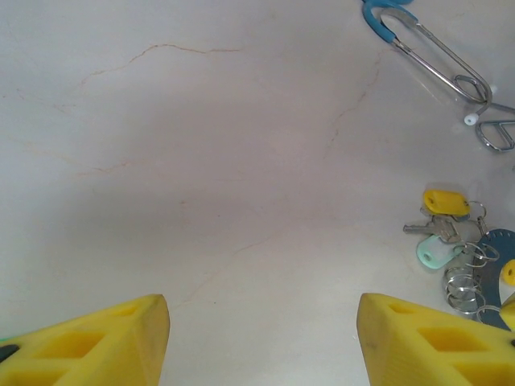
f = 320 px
Teleop check — nudging the hand 100 mm forward, would it still be short of the yellow tag at (440, 201)? Reply YES or NO.
=> YES
Relative to the TCP, is the yellow tag at (440, 201) off to the right? Reply YES or NO.
=> YES
